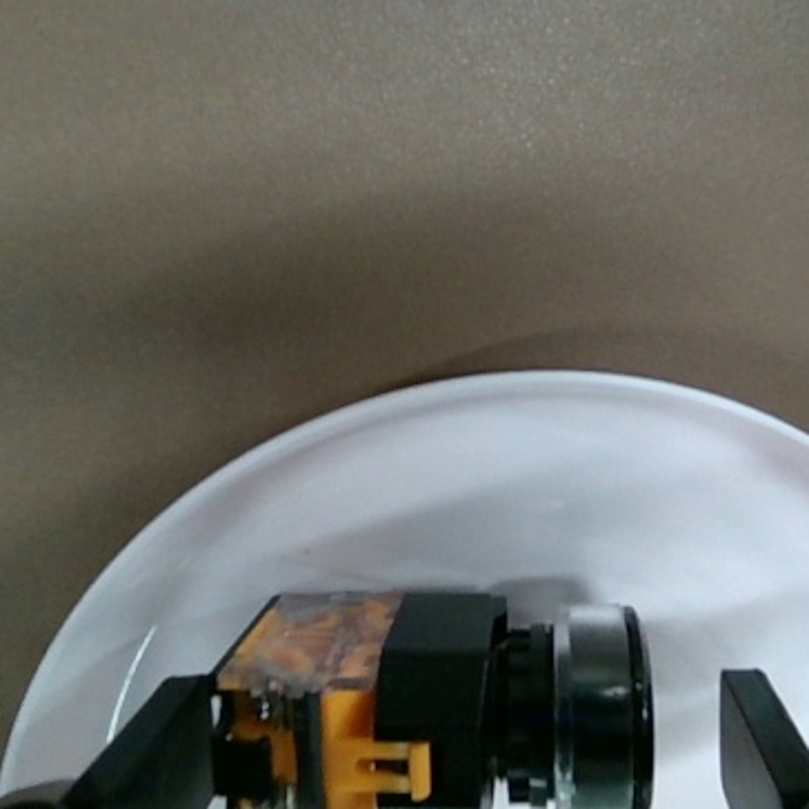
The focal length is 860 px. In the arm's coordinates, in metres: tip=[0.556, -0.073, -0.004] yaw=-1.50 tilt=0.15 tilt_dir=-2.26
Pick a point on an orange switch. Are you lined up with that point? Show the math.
Orange switch: at (432, 716)
Spot straight below the gripper: (465, 687)
Gap right in the picture ≈ -0.006 m
Gap up in the picture ≈ 0.015 m (as if seen from straight overhead; perspective puts the point's pixel below the landing spot)
Picture right, in the arm's axes = (cos(yaw), sin(yaw)) = (cos(-1.50), sin(-1.50)) = (0.071, -0.997)
Picture up, in the arm's axes = (-sin(yaw), cos(yaw)) = (0.997, 0.071)
Move = gap right × picture right + gap up × picture up = -0.006 × (0.071, -0.997) + 0.015 × (0.997, 0.071) = (0.015, 0.007) m
Target = tip + move = (0.556, -0.073) + (0.015, 0.007) = (0.571, -0.066) m
Distance to move = √(0.015² + 0.007²) = 0.017 m
Lined up (within 0.02 m)? 0.017 < 0.02, so yes
